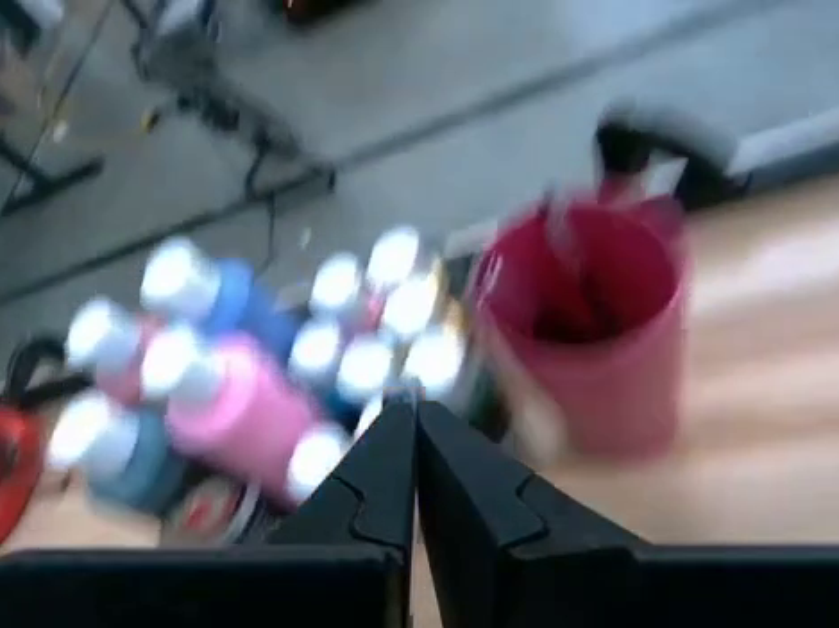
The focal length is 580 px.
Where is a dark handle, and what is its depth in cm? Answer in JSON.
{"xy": [634, 135], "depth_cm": 34.7}
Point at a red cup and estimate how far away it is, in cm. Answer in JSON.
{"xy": [618, 426], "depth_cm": 24.4}
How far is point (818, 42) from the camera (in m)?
1.37
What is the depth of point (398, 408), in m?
0.10
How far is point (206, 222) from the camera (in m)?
2.17
